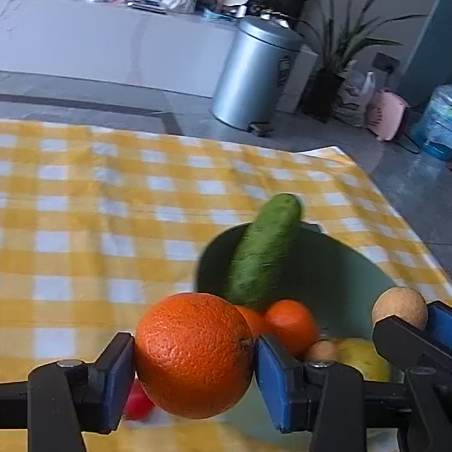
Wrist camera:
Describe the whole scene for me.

A gripper with black and blue fingers is at an orange fruit, in front of a green bowl holding a cucumber and other round produce. The bowl sits on a table covered with a yellow and white checked cloth. Behind the table, a metal trash can and a potted plant stand on a grey floor.

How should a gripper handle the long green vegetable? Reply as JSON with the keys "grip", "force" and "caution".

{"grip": "close the fingers across its narrow sides, near the middle", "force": "gentle but firm", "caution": "avoid squeezing hard enough to bruise or snap it"}

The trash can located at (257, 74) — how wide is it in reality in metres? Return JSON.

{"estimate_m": 0.241}

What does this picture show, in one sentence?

It shows a robotic gripper at an orange fruit above a checked tablecloth, with a bowl of produce just behind it.

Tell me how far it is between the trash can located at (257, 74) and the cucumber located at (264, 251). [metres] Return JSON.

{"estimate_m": 1.398}

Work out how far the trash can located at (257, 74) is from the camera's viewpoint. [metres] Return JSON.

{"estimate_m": 1.601}

